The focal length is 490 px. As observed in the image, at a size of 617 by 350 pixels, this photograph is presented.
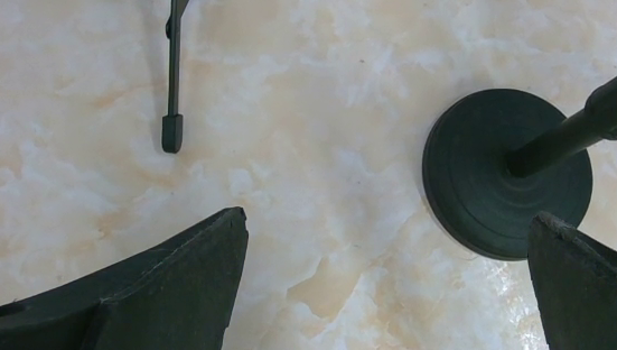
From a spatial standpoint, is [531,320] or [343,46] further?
[343,46]

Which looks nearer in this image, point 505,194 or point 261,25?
point 505,194

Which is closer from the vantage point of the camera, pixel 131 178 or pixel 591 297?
pixel 591 297

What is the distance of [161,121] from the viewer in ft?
0.98

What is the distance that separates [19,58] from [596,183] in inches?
14.38

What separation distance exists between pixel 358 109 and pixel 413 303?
0.403ft

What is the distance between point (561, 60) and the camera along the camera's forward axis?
0.32 meters

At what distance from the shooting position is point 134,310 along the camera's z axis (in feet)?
0.30

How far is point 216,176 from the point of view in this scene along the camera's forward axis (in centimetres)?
29.3

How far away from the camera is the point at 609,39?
322 mm

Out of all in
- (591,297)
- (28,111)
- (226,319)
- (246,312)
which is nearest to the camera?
(591,297)

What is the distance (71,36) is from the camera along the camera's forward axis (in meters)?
0.31

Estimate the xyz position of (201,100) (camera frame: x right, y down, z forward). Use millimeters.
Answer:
(-63, -45, 304)

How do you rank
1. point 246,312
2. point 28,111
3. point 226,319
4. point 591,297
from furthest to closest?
1. point 28,111
2. point 246,312
3. point 226,319
4. point 591,297

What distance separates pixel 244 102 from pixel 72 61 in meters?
0.10

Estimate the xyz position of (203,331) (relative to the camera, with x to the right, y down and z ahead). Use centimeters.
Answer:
(-2.5, 3.7, 12.2)

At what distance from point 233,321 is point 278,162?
3.65 inches

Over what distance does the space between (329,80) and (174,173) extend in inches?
4.29

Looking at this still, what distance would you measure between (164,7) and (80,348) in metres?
0.28

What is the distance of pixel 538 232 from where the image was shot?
0.429ft

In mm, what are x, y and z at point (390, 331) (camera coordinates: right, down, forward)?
(47, 89, 274)

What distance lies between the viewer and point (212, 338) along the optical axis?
0.13 meters

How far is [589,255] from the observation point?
9.8 centimetres
